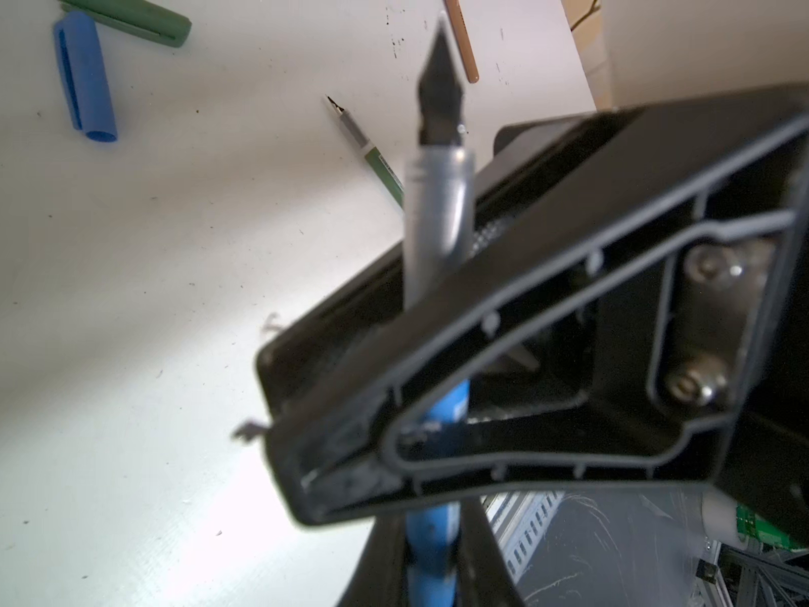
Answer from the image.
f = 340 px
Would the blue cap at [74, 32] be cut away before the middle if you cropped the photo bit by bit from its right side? no
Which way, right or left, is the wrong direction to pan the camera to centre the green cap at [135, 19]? right
